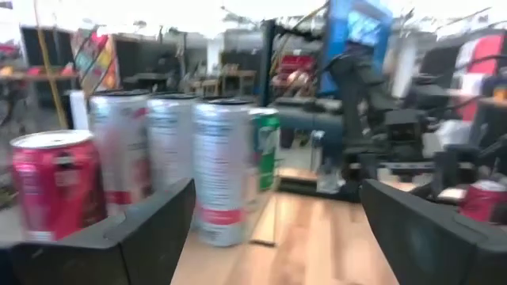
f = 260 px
Relative to the gripper in the camera image, which side does the silver lid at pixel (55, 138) leave unoccupied, right or left?
right
Is the pixel column number of the silver lid lower than that of the image's centre column?
yes
